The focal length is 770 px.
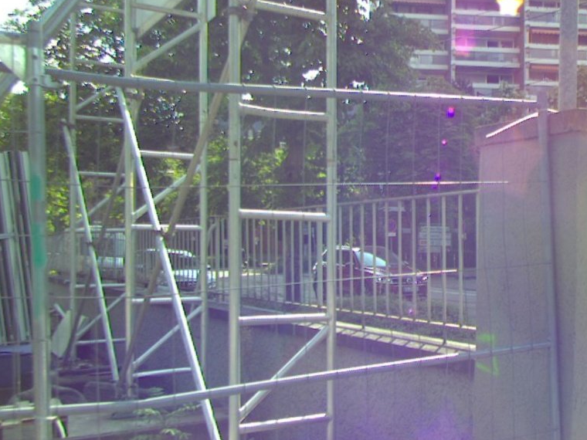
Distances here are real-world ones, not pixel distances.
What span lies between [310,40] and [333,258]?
1.29m

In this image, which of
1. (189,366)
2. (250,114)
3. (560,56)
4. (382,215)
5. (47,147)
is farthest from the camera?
(250,114)

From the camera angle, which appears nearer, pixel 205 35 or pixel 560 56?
pixel 560 56

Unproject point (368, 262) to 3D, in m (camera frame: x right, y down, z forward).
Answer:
(0.42, 0.22, 4.17)

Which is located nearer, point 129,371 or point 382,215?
point 382,215

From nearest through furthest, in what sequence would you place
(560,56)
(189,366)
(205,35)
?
(560,56), (205,35), (189,366)

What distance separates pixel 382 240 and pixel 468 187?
98cm

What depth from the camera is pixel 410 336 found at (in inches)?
161

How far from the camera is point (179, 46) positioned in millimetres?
5690

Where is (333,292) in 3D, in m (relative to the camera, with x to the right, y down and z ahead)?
(0.25, 0.42, 4.56)

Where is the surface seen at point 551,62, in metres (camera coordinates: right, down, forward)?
(1.05, -0.62, 3.00)

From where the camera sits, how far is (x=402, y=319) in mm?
3846

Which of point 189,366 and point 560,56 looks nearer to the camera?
point 560,56

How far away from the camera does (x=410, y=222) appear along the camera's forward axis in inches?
153

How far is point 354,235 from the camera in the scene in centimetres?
435

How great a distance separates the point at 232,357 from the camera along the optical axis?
216 inches

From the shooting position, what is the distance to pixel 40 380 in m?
6.95

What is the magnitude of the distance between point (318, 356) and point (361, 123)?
29.3m

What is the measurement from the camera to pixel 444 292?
11.1ft

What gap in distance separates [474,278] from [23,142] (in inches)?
943

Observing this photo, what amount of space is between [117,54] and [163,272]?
8.99 ft

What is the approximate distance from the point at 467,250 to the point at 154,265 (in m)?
5.31

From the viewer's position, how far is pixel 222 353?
208 inches
